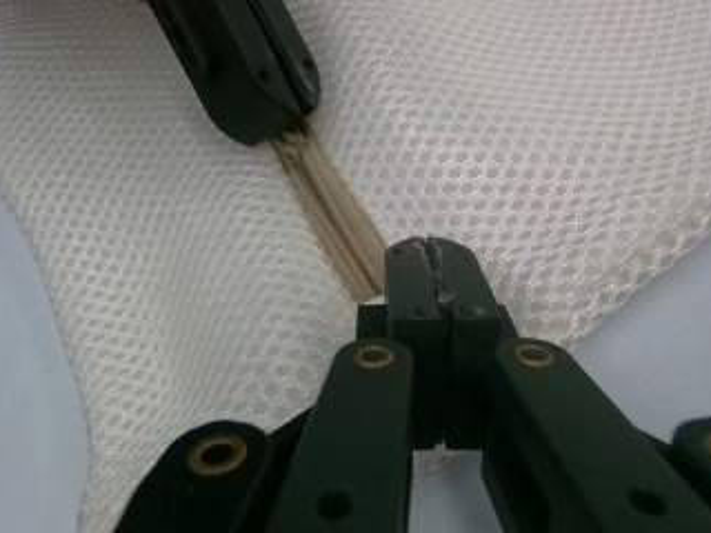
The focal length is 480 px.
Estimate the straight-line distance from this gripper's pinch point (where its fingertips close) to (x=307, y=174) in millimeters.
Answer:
45

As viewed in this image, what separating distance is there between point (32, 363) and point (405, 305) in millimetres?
113

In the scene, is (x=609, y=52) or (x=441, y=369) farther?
(x=609, y=52)

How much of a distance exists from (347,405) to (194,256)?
74 millimetres

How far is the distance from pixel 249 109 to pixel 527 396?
0.317 feet

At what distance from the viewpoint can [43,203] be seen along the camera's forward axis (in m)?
0.14

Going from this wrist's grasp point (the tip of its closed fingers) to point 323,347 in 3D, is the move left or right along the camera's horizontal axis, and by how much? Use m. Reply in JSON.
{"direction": "left", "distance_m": 0.025}

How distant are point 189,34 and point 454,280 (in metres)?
0.09

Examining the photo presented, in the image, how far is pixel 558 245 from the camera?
94 mm

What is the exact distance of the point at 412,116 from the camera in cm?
12.3

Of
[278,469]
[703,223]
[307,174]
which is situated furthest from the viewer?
[307,174]

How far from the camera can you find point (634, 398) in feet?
0.31

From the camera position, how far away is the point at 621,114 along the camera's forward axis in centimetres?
11.1

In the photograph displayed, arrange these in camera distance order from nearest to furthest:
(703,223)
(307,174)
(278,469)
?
(278,469) < (703,223) < (307,174)

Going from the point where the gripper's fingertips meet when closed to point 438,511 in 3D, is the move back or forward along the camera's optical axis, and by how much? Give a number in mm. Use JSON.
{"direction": "back", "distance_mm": 27}

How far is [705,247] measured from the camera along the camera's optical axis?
0.09 meters

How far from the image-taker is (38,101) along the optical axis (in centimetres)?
17.5

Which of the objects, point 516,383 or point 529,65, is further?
point 529,65

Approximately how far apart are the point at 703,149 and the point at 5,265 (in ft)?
0.63

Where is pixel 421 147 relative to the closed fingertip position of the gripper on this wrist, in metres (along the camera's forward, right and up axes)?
(0.004, -0.003, 0.035)

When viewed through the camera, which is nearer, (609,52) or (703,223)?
(703,223)

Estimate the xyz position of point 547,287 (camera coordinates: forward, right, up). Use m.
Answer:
(0.090, 0.037, -0.004)

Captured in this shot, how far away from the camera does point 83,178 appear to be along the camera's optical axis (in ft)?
0.49

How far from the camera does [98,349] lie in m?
0.11

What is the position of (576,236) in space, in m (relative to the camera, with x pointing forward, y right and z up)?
(0.094, 0.045, 0.006)

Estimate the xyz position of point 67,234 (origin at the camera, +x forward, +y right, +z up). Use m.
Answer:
(0.135, -0.076, 0.009)
